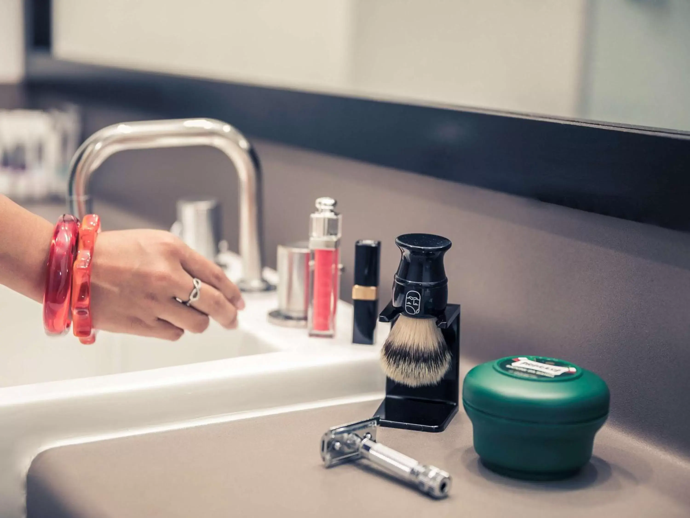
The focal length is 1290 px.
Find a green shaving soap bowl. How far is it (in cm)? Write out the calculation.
Position in the image: (534, 416)
Opposite edges: (464, 405), (602, 424)
Apparent size = √((602 − 464)² + (424 − 405)²) = 139 px
Real size ≈ 8.6 cm
Depth = focal length × real size / apparent size = 1290 × 8.6 / 139 = 79.8 cm
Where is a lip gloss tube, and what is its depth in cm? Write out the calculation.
Position in the image: (323, 268)
Opposite edges: (322, 336), (326, 197)
Apparent size = √((326 − 322)² + (336 − 197)²) = 139 px
Real size ≈ 11.1 cm
Depth = focal length × real size / apparent size = 1290 × 11.1 / 139 = 103.0 cm
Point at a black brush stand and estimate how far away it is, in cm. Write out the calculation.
Position in the image: (428, 397)
Opposite edges: (411, 429), (448, 304)
Apparent size = √((448 − 411)² + (429 − 304)²) = 130 px
Real size ≈ 9.1 cm
Depth = focal length × real size / apparent size = 1290 × 9.1 / 130 = 90.3 cm
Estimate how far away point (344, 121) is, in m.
1.13
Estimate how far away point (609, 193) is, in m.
0.88
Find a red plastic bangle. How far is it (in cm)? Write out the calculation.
Position in the image: (84, 280)
Opposite edges: (81, 342), (88, 214)
Apparent size = √((88 − 81)² + (342 − 214)²) = 128 px
Real size ≈ 9.4 cm
Depth = focal length × real size / apparent size = 1290 × 9.4 / 128 = 94.7 cm
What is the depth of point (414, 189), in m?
1.08
